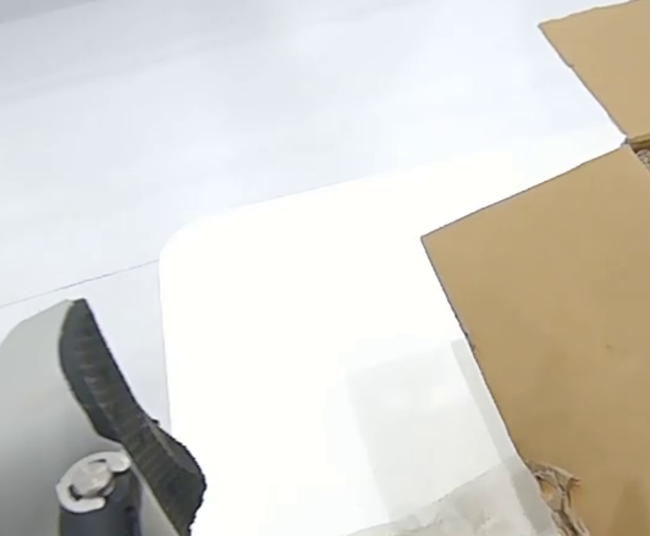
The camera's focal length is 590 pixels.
Checking: how far is the spot at (439,16) from my camera right now? Round it. Answer: 193 cm.
Guess how far the spot at (467,9) is from the lens. Round it. Answer: 194 cm.
distance the spot at (199,261) and the spot at (439,16)
Round it. Answer: 171 cm.
